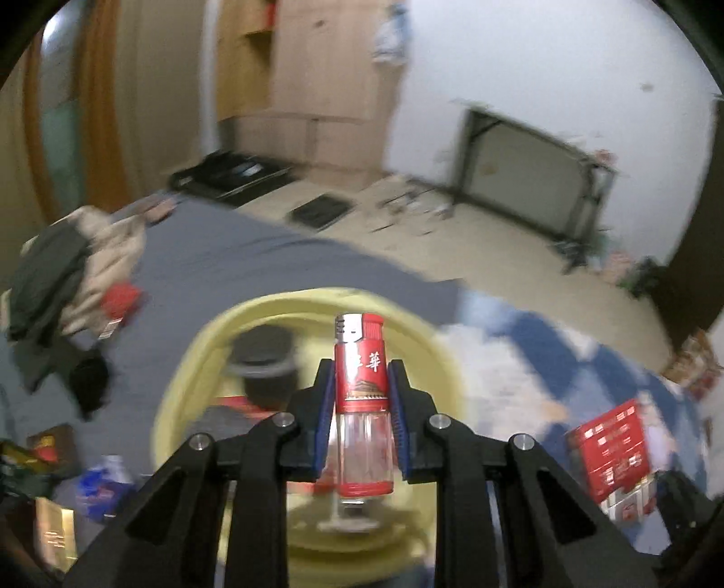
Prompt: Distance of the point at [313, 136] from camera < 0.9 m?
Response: no

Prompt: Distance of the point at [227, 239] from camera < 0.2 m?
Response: no

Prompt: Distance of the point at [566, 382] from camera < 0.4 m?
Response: yes

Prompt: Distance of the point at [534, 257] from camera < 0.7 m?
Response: no

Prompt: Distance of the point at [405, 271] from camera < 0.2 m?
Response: no

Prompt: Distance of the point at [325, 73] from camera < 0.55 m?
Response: no

